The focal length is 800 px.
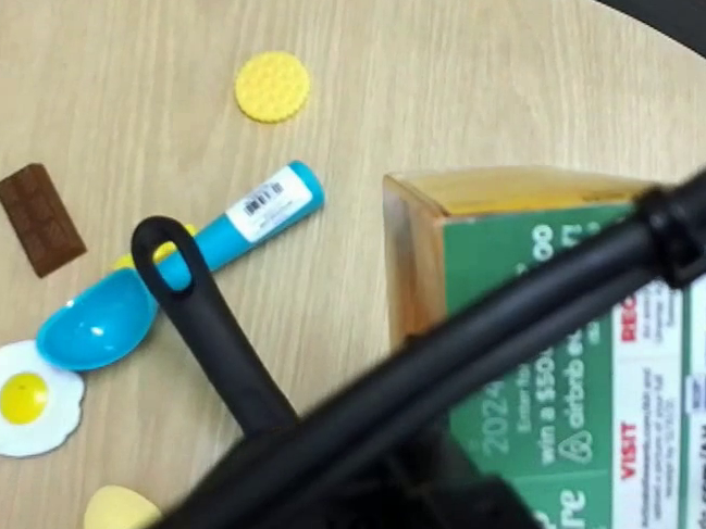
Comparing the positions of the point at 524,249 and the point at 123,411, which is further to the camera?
the point at 123,411

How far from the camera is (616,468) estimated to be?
0.14 m

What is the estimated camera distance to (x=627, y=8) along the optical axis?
1266mm

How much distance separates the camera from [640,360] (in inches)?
5.29

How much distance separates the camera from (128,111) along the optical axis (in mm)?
516

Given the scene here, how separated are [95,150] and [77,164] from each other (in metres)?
0.01

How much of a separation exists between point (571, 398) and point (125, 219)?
0.41 metres

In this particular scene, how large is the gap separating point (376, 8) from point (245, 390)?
28.0cm

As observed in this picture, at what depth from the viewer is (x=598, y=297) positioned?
10.0 cm

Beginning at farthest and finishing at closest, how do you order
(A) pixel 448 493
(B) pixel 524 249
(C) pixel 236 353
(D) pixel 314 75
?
1. (D) pixel 314 75
2. (C) pixel 236 353
3. (B) pixel 524 249
4. (A) pixel 448 493

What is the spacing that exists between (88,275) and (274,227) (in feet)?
0.40

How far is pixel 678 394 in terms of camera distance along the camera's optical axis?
0.445 ft

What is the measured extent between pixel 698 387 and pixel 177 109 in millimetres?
429

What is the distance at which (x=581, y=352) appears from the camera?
0.444 ft

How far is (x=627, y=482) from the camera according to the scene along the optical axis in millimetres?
138

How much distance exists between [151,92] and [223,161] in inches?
2.66

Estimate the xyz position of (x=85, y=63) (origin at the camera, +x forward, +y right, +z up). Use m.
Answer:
(0.528, -0.170, 0.128)

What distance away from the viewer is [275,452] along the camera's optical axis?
10.5cm

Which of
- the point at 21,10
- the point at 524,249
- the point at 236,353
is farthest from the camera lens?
the point at 21,10

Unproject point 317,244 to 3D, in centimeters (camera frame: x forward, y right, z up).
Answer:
(47.7, -2.1, 1.1)

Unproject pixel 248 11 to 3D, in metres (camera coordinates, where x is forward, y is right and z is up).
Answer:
(0.522, -0.066, 0.161)

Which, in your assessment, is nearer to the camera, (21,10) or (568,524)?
(568,524)

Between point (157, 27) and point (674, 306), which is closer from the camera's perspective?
point (674, 306)
